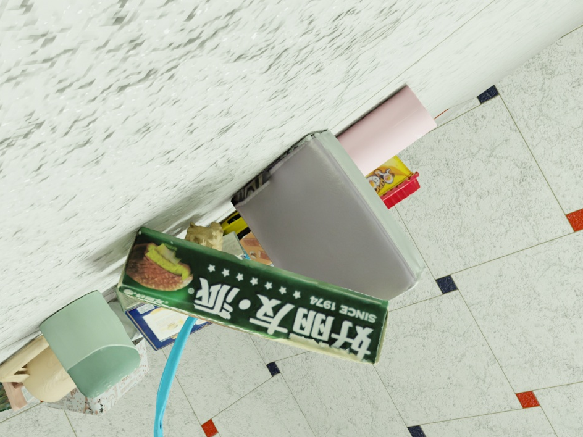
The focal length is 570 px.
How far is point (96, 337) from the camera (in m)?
0.655
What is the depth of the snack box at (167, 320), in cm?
83.6
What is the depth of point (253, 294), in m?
0.517
